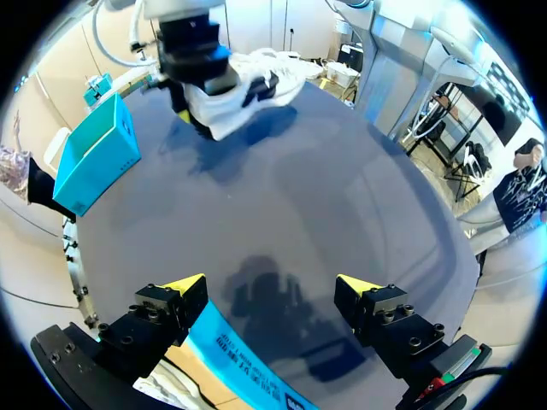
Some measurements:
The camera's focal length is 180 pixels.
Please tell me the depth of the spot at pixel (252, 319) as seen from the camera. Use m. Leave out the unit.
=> 0.271
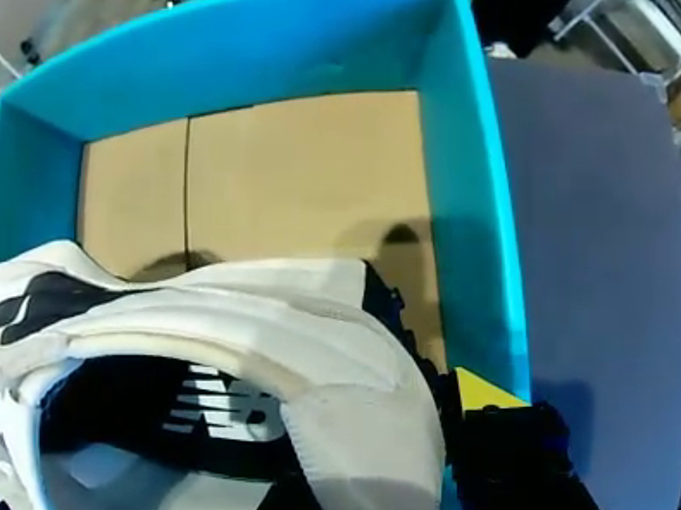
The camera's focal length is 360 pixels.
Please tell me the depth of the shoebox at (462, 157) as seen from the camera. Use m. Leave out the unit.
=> 0.189
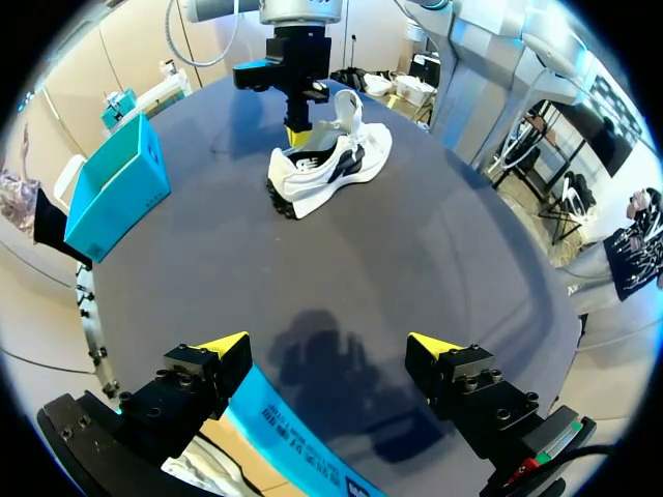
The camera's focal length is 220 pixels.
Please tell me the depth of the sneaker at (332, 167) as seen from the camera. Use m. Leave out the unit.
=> 0.327
